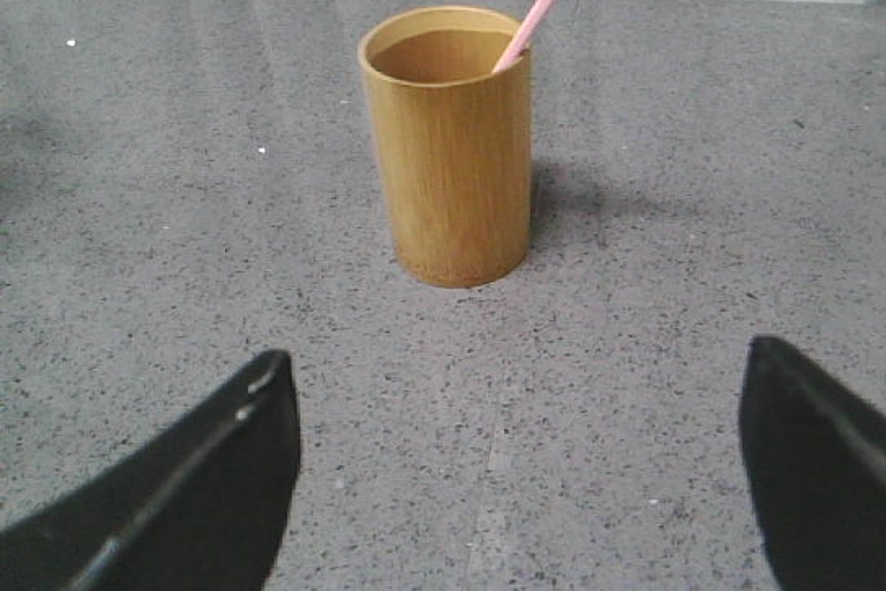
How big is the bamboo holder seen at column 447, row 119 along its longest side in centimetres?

14.6 centimetres

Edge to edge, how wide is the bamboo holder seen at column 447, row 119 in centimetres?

7.5 centimetres

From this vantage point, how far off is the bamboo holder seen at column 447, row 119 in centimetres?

36.1 centimetres

